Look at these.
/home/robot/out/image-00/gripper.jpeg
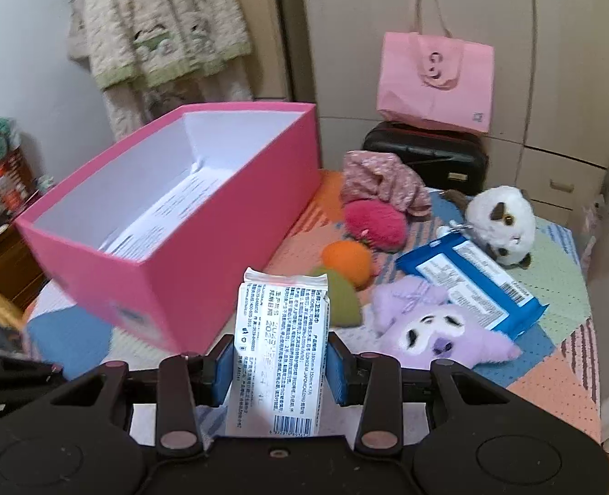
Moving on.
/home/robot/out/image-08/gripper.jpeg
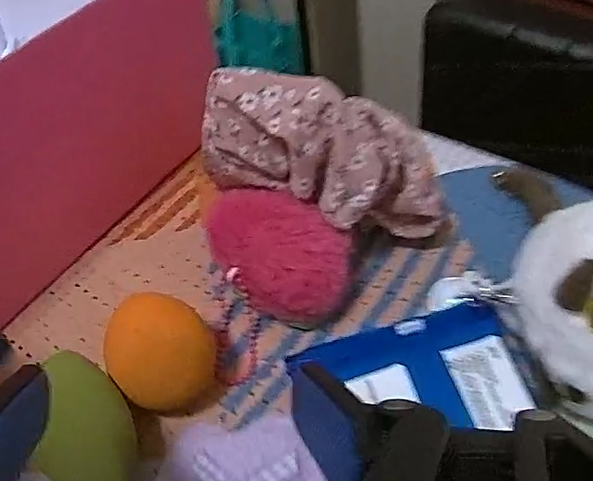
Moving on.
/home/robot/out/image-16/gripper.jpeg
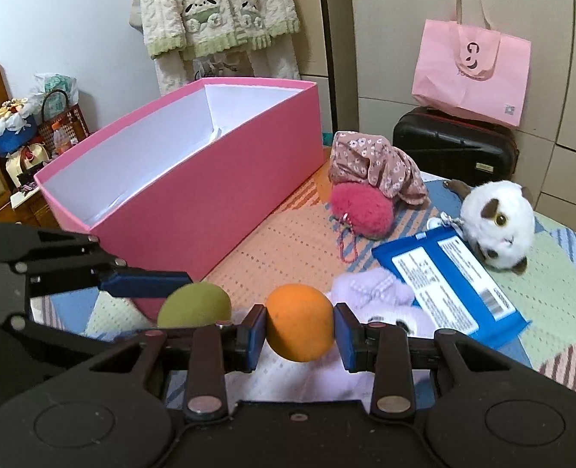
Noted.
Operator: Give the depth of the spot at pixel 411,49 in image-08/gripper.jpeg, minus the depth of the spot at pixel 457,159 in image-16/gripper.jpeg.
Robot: 326 millimetres.
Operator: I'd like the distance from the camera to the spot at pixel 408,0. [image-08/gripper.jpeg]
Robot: 1007 millimetres.
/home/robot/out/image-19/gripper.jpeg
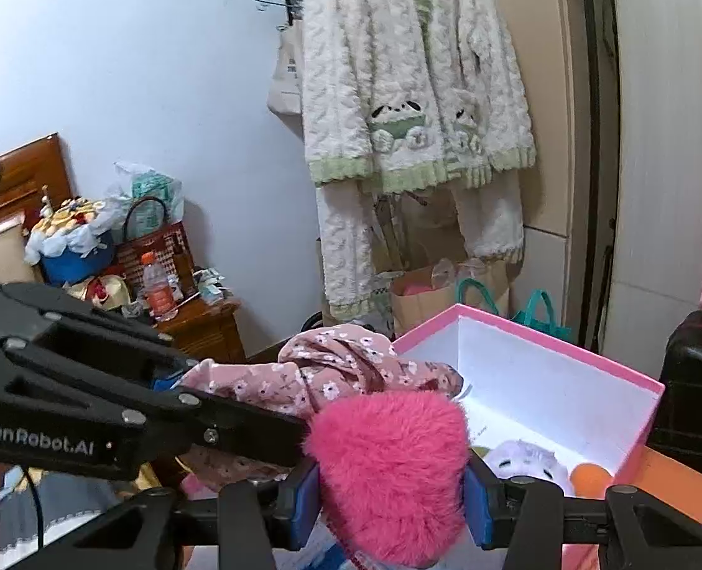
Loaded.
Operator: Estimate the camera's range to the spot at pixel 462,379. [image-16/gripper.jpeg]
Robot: 59 millimetres.
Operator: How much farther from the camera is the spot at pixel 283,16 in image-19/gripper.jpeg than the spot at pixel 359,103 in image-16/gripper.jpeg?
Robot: 282 millimetres.
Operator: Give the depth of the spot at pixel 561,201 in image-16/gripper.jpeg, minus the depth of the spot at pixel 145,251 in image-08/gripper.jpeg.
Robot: 497 millimetres.
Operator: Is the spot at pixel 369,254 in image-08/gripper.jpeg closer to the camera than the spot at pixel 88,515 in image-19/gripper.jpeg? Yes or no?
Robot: Yes.
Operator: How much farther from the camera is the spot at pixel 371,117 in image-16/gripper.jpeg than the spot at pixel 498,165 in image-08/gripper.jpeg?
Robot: 740 millimetres.
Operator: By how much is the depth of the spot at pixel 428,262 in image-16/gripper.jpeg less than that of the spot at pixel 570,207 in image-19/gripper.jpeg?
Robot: 871 millimetres.
